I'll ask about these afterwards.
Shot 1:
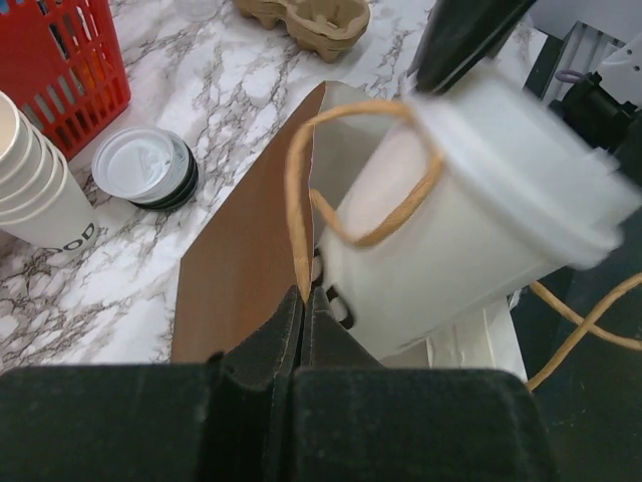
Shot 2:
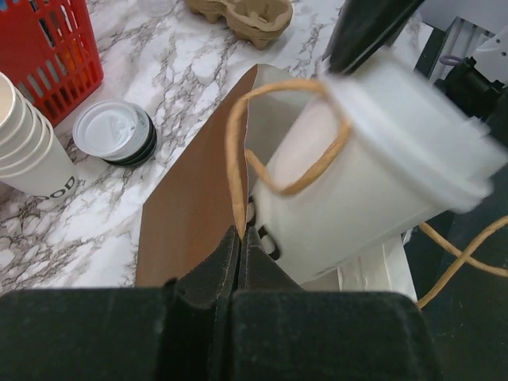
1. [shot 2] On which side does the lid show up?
Left
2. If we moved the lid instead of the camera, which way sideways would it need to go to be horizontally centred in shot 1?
Right
